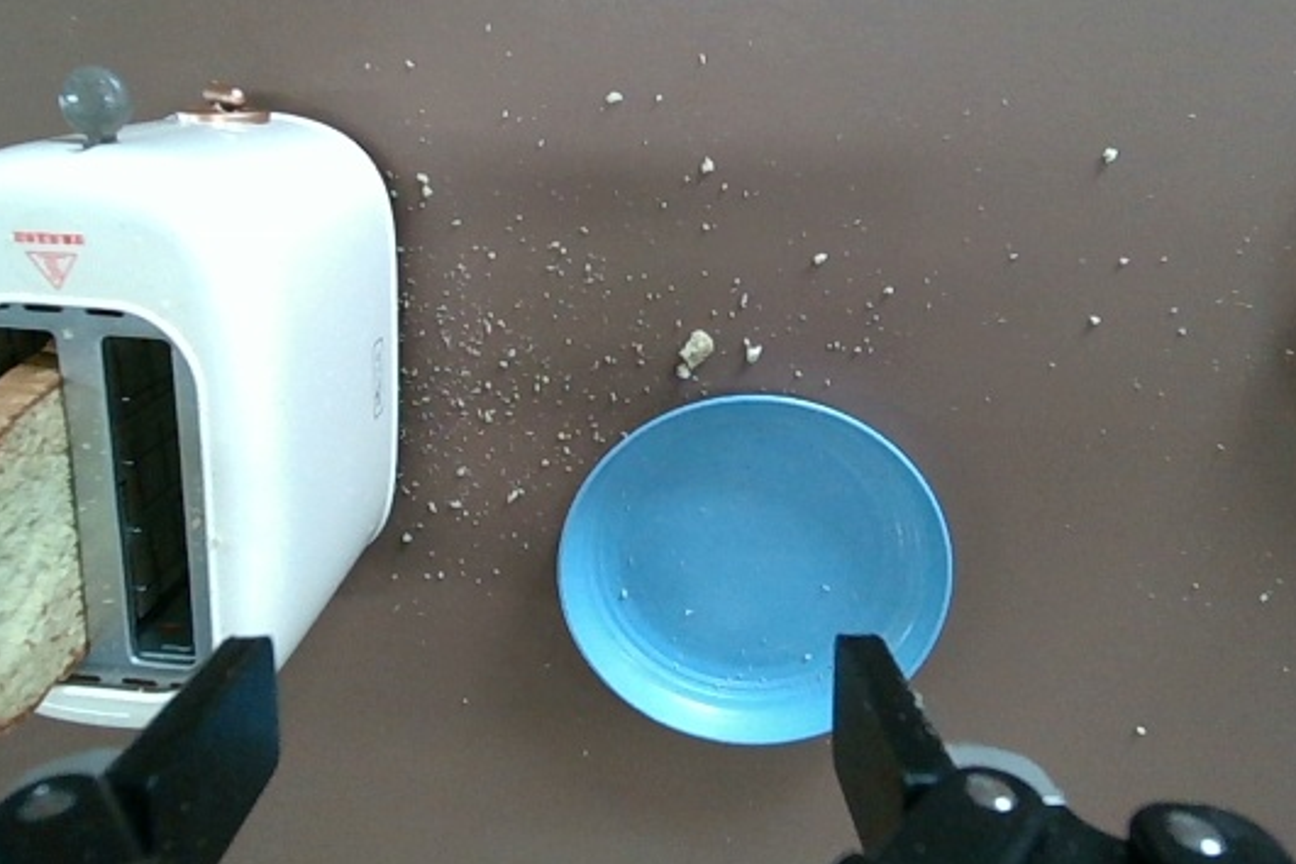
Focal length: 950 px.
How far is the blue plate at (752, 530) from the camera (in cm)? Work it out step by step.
Physical span: about 19.7 cm
Edge pixels: (598, 671), (908, 459)
Span in the image = sqrt((908 - 598)^2 + (671 - 459)^2) = 376 px
Distance = focal length * physical span / span in the image = 950 * 19.7 / 376 = 49.8 cm
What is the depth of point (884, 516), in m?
0.476
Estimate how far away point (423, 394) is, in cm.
48.9
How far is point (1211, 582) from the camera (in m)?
0.487
